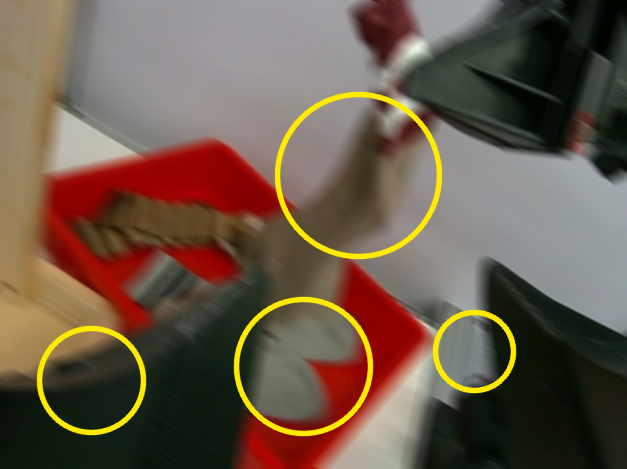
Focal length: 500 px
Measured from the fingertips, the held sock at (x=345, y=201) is 3.9 inches away.
